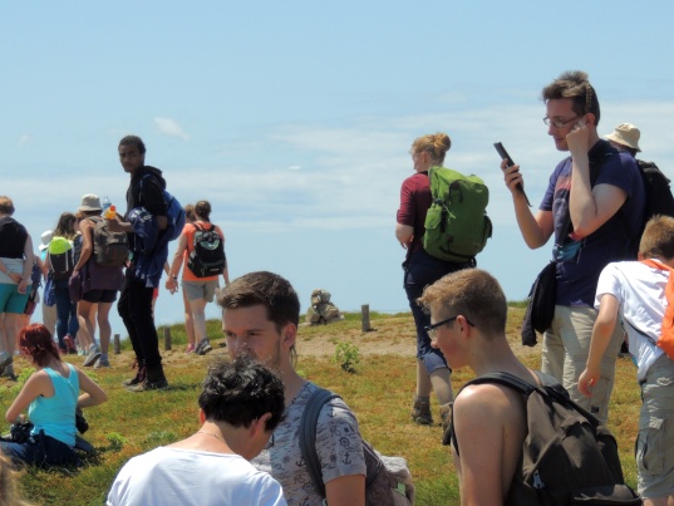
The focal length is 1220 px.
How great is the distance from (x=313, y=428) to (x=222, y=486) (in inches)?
25.1

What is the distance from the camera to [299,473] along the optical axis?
3.86 m

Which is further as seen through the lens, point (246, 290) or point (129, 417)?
point (129, 417)

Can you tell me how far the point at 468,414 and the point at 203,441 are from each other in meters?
0.89

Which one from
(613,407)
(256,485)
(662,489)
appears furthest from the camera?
(613,407)

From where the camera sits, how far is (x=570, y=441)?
12.2ft

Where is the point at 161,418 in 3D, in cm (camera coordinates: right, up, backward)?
(-165, -156, -1145)

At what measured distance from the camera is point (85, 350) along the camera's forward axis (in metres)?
17.1

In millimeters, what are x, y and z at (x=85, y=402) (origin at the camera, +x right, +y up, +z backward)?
(-2143, -1275, -10407)

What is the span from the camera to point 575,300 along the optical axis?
21.5 ft

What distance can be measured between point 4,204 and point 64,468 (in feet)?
20.1

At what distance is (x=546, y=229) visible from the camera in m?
6.88

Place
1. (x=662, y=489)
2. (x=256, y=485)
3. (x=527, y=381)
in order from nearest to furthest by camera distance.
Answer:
(x=256, y=485), (x=527, y=381), (x=662, y=489)

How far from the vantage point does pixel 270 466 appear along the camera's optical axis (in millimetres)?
3887

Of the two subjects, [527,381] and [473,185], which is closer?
[527,381]

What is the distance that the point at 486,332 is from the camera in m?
4.04

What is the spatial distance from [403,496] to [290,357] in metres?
0.61

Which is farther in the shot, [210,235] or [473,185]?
[210,235]

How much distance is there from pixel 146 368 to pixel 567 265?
23.8ft

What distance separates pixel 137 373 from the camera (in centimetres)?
1336

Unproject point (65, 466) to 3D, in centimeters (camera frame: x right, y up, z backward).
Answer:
(-217, -171, -973)

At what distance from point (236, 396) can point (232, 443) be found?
0.44ft

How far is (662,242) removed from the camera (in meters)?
6.04
